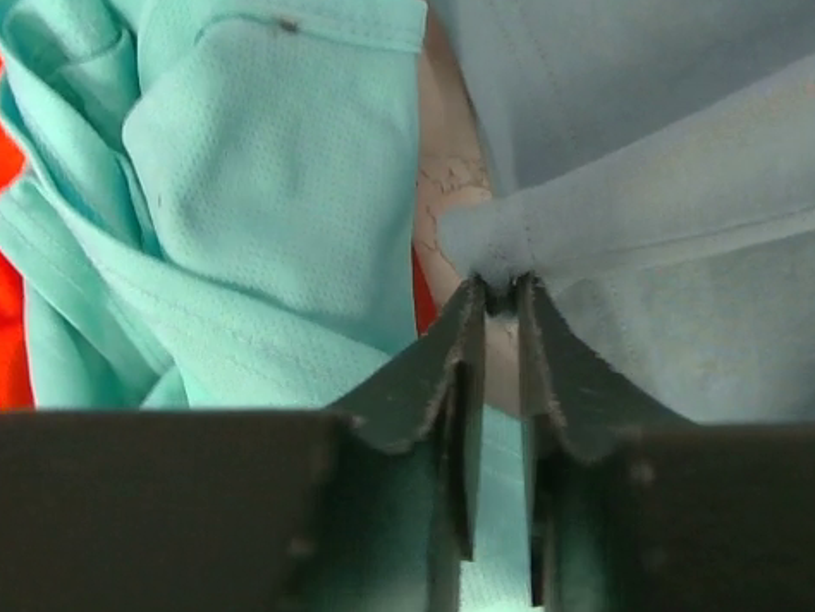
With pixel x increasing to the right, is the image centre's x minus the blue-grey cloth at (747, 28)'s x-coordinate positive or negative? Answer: negative
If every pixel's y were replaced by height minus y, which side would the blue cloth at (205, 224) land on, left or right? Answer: left
